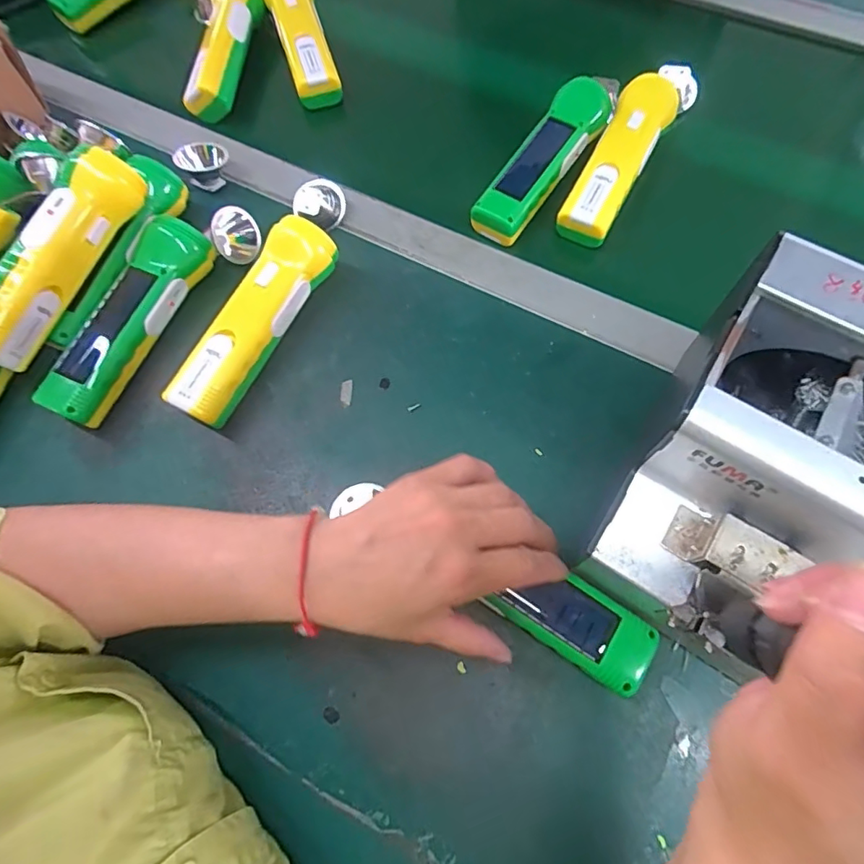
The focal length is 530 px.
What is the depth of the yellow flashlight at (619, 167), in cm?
45.9
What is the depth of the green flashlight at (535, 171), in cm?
45.8
